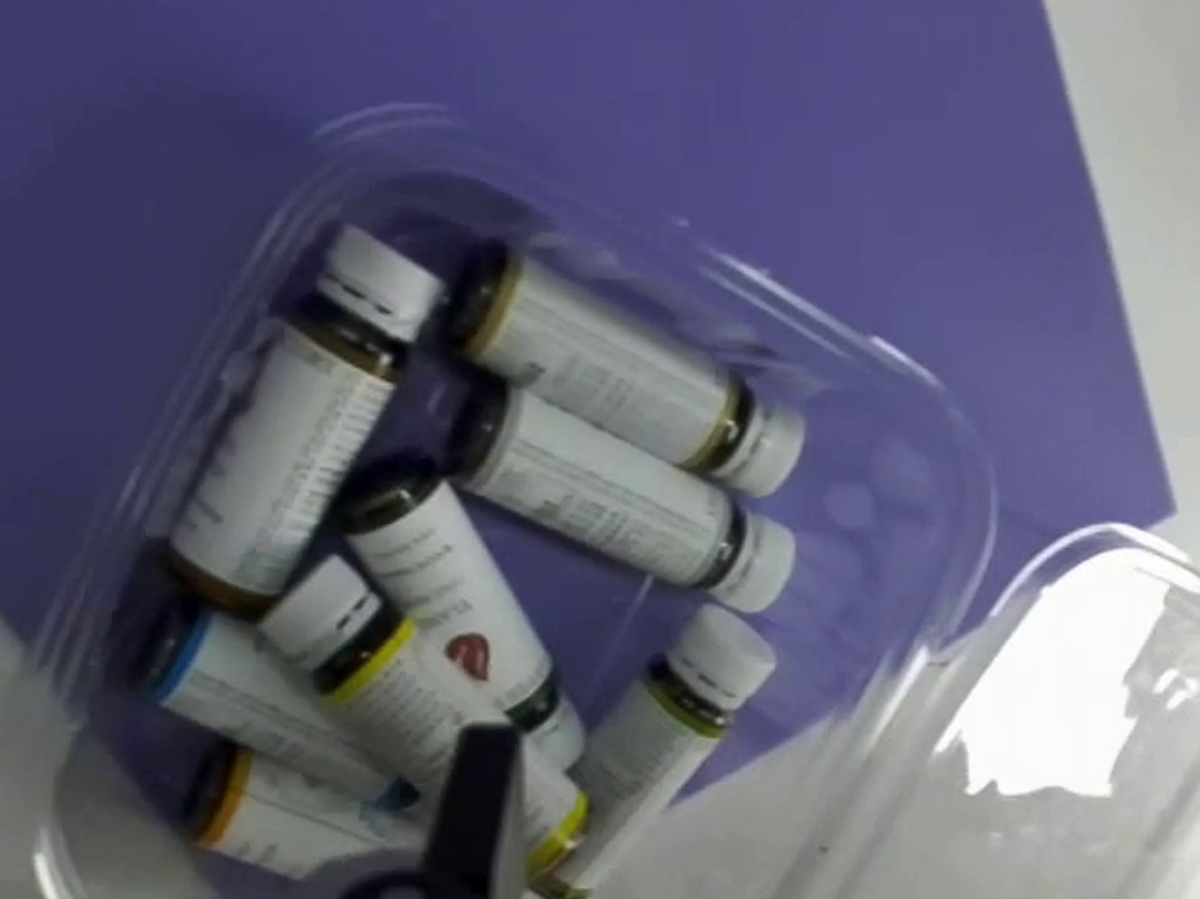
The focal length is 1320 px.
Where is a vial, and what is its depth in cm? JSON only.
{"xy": [537, 330], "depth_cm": 25.8}
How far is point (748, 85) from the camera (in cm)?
27.7
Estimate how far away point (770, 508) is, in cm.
31.7
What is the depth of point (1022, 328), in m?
0.317
